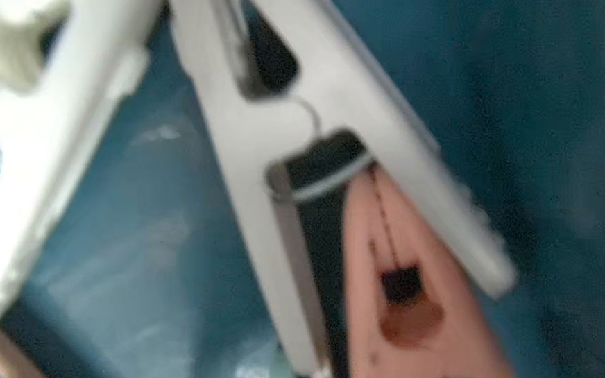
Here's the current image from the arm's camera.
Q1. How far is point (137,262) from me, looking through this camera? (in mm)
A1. 74 millimetres

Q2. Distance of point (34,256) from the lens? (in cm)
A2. 7.0 centimetres

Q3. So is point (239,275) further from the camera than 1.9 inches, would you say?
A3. Yes

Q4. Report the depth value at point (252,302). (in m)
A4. 0.076 metres

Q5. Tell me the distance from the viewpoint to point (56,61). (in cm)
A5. 5.7 centimetres

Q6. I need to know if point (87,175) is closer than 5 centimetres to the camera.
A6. No

